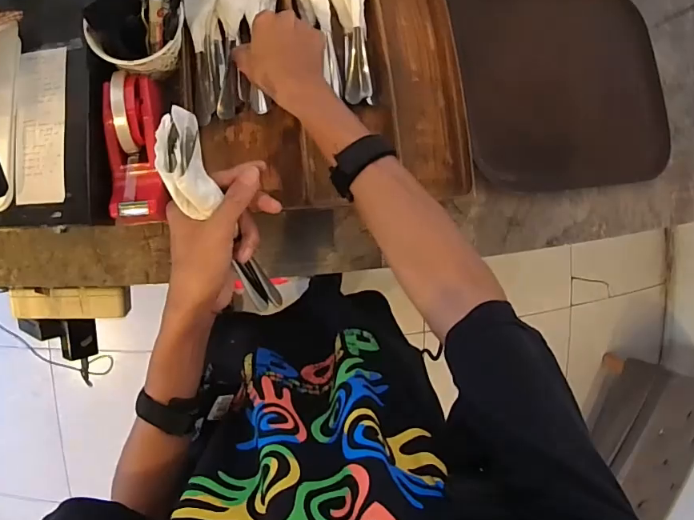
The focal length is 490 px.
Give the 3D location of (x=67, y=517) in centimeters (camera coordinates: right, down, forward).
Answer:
(-22.5, 24.1, 34.2)

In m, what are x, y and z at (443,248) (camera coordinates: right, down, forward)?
(0.074, -0.008, 0.372)

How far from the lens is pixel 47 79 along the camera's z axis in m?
0.41

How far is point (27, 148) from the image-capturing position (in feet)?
1.35

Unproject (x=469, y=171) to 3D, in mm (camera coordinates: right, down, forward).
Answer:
(153, -101, 583)

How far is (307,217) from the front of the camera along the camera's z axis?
577 millimetres

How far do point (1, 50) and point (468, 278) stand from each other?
0.49 metres

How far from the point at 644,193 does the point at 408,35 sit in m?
0.46

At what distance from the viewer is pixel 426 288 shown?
0.38m

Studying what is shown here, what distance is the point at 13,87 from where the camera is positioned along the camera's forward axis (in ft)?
1.29

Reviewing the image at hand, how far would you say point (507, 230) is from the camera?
0.63 meters

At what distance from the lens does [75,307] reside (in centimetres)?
54.7

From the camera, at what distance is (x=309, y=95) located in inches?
16.98

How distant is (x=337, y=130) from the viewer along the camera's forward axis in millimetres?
412
